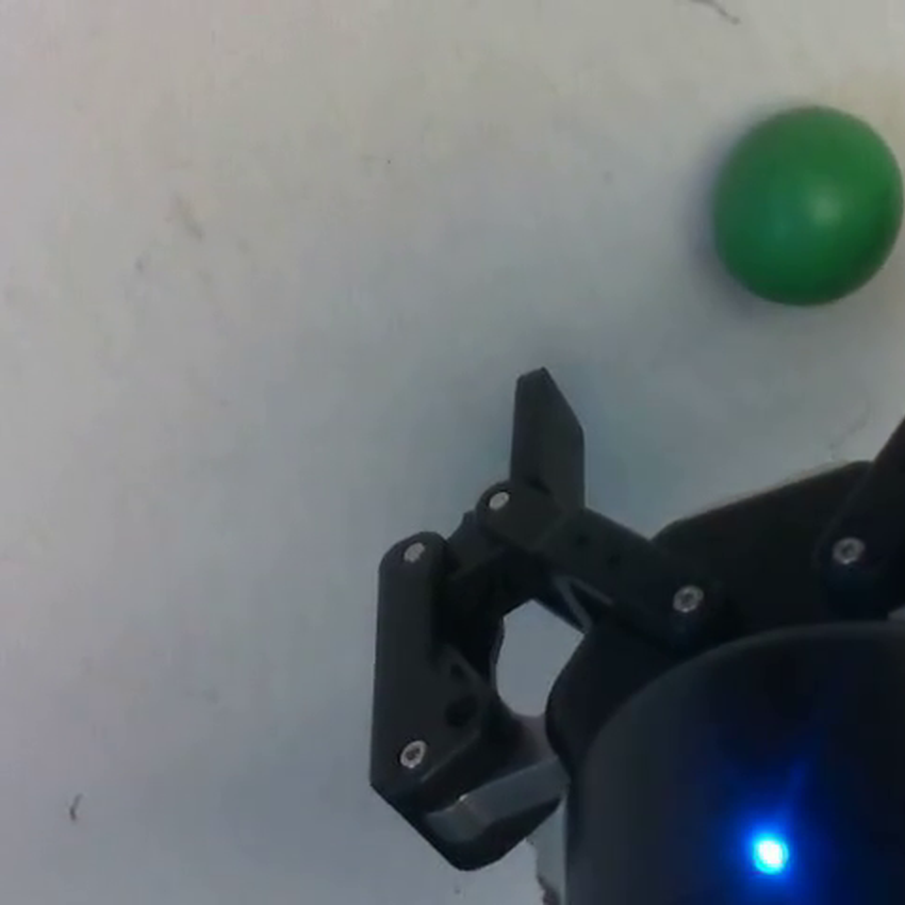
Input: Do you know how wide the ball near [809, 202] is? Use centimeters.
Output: 4.4 cm
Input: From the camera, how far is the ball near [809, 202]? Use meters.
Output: 0.256 m
